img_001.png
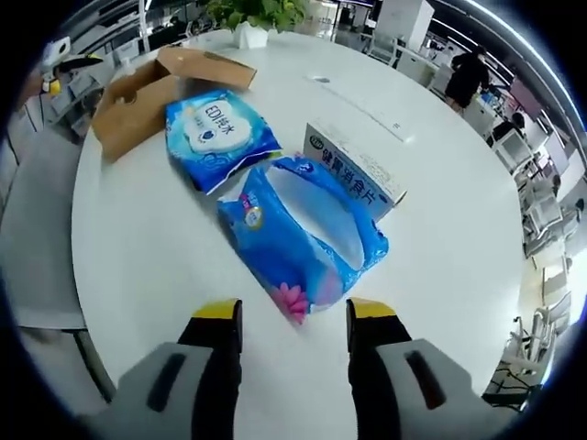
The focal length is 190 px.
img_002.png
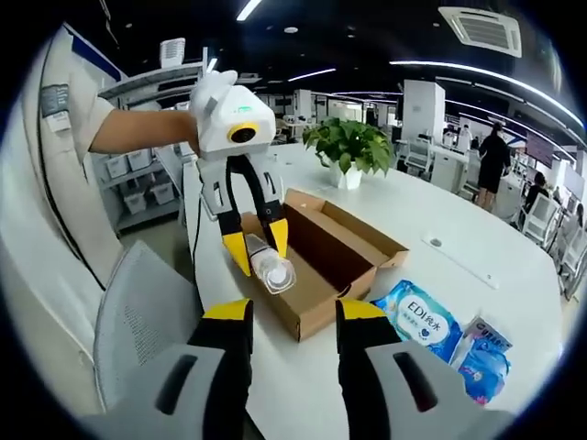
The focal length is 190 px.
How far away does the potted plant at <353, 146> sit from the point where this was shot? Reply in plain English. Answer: It's 0.666 m away.
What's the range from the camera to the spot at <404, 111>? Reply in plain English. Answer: Somewhere near 4.248 m.
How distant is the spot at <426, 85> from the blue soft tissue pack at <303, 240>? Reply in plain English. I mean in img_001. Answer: Around 3.282 m, point to point.
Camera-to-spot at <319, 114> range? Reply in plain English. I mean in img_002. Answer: About 5.880 m.
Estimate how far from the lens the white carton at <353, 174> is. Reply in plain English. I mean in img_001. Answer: 0.168 m or so.
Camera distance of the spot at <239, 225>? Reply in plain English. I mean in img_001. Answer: The depth is 0.149 m.
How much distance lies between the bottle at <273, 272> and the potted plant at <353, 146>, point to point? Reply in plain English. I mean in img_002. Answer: The distance is about 0.642 m.
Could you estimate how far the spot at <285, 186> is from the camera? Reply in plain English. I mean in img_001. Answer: Its depth is about 0.147 m.
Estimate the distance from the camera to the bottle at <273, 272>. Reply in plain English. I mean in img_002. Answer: Close to 0.158 m.
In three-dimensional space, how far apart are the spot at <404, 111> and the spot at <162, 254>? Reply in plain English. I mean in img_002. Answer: The distance is about 6.202 m.
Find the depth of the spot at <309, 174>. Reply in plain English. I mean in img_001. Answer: Somewhere near 0.156 m.
